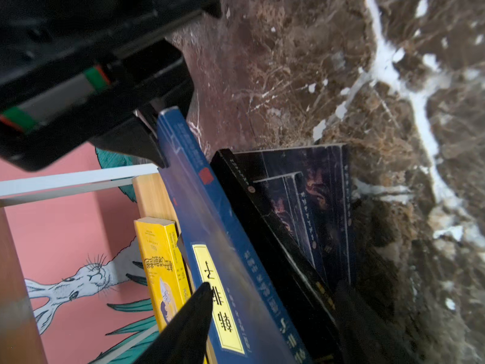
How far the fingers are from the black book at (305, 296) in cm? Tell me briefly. Close to 4 centimeters.
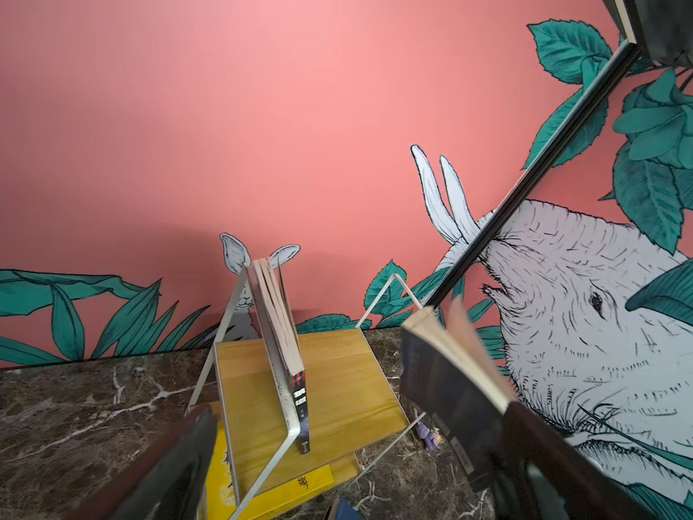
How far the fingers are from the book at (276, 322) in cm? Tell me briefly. Close to 21 centimeters.
